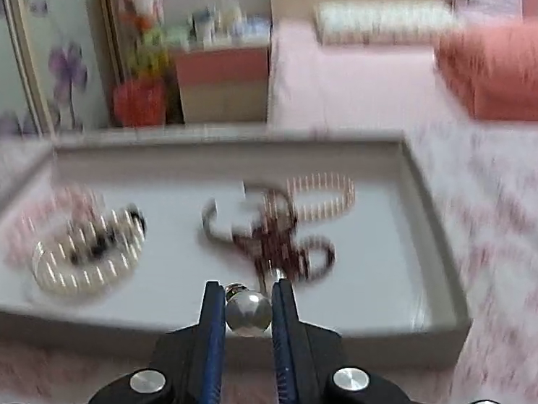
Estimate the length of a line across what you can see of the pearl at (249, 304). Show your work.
Actual span ≈ 1.3 cm
Edges: (244, 333), (252, 289)
Span in pixels = √((252 − 244)² + (333 − 289)²) = 45 px
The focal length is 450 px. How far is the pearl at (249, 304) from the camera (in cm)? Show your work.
Depth = focal length × actual span ÷ span in pixels = 450 × 1.3 ÷ 45 = 13.0 cm
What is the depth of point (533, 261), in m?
0.26
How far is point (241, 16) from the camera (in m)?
2.11
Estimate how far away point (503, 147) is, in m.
0.40
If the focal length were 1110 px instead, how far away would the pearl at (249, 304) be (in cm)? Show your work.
Depth = focal length × actual span ÷ span in pixels = 1110 × 1.3 ÷ 45 = 32.1 cm
